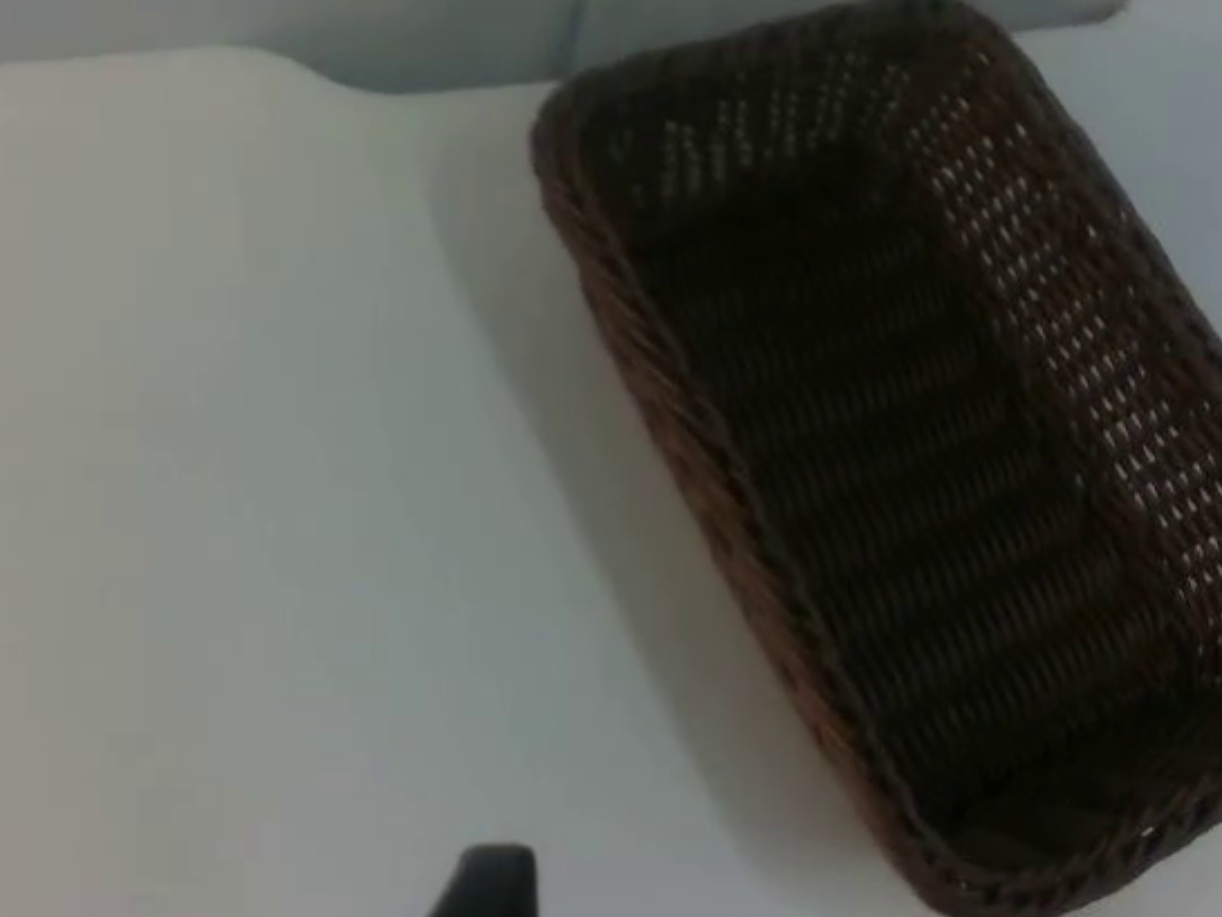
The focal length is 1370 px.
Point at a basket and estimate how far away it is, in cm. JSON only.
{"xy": [927, 447], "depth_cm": 48.9}
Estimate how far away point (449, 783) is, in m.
0.412
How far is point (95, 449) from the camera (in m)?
0.427
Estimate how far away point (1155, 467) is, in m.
0.480
